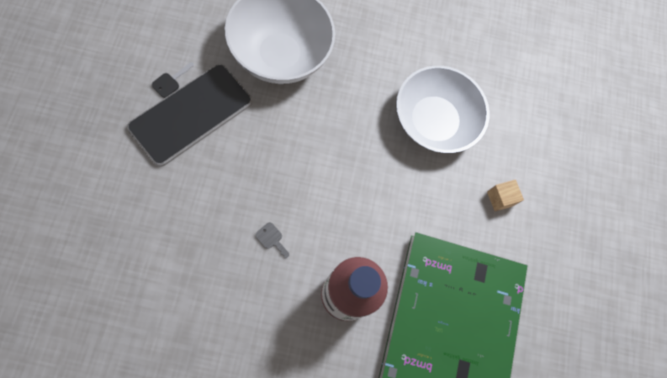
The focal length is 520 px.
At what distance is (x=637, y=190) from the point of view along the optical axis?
2.329ft

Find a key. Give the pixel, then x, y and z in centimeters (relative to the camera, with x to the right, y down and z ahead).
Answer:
[271, 238], at (-7.5, 6.0, 62.7)

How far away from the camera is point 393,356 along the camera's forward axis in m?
0.588

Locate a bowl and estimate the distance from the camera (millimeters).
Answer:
(442, 109), 706 millimeters

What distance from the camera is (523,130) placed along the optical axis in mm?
716

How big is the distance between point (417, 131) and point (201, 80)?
0.953 ft

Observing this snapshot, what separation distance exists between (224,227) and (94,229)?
5.91 inches

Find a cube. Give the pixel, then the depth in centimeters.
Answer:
(505,195), 65.3 centimeters

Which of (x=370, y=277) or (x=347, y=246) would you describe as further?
(x=347, y=246)

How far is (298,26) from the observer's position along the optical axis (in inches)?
27.97

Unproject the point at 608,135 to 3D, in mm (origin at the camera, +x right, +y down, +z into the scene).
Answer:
(383, -74, 729)

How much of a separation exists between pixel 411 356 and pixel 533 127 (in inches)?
14.03

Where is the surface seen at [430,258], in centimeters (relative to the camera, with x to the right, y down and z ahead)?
(11.6, 8.4, 62.6)

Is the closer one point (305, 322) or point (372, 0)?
point (305, 322)

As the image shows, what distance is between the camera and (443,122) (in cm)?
70.1

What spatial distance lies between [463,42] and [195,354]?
0.546 meters

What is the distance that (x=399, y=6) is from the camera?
0.751 m

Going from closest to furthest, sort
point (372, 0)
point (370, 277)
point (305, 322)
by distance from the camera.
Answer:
point (370, 277), point (305, 322), point (372, 0)

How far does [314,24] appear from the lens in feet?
2.296

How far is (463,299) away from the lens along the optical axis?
0.617m
